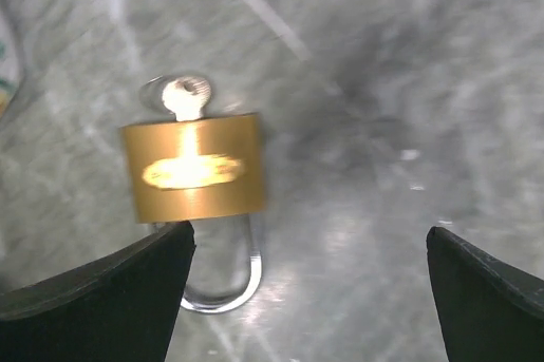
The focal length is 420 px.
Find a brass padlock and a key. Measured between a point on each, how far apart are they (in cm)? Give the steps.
Brass padlock: at (192, 168), depth: about 20.7 cm
Key: at (187, 97), depth: about 21.3 cm
Offset across the image: about 3.7 cm
Depth offset = 21.3 - 20.7 = 0.6 cm
Total distance = sqrt(offset across the image^2 + depth offset^2) = sqrt(3.7^2 + 0.6^2) = 3.7 cm
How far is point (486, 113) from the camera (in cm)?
23.3
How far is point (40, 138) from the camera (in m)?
0.21
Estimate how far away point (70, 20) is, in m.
0.20
